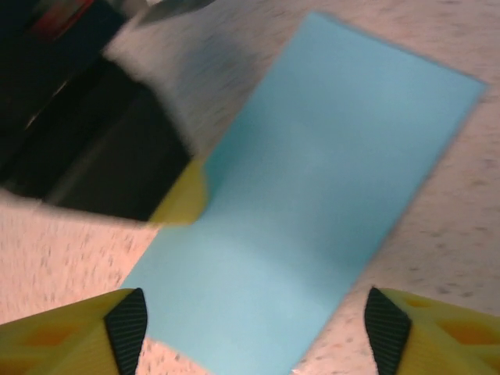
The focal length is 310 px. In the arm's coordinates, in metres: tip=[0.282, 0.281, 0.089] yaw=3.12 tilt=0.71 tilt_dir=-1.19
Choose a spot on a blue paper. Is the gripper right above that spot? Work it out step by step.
Blue paper: at (325, 156)
Where the gripper would land: (302, 278)
Gap right in the picture ~ 0.016 m
Gap up in the picture ~ 0.067 m
Picture right, in the arm's axes = (cos(yaw), sin(yaw)) = (cos(3.12), sin(3.12)) = (-1.000, 0.022)
Picture up, in the arm's axes = (-sin(yaw), cos(yaw)) = (-0.022, -1.000)
Move = gap right * picture right + gap up * picture up = 0.016 * (-1.000, 0.022) + 0.067 * (-0.022, -1.000) = (-0.017, -0.067) m
New position = tip + move = (0.282, 0.281) + (-0.017, -0.067) = (0.265, 0.214) m
Distance to move = sqrt((-0.017)**2 + (-0.067)**2) = 0.069 m
Lined up (within 0.02 m)? 0.069 >= 0.02, so no
